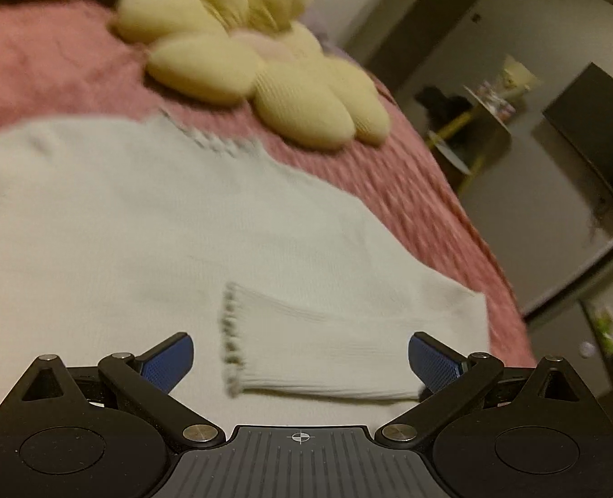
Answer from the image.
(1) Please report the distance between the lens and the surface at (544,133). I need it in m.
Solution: approx. 1.575 m
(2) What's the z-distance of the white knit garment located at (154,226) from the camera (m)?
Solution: approx. 0.224 m
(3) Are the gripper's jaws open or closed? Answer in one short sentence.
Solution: The gripper's jaws are open.
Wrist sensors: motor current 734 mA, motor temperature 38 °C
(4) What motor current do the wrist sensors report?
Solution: 734 mA
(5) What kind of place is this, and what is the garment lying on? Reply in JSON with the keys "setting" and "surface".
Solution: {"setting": "bedroom", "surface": "pink bed cover"}
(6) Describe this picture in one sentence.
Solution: A black two-fingered gripper is held over a white long-sleeved top laid out on a pink bed, with a puffy yellow cushion or plush behind it and a small yellow-legged table in the background.
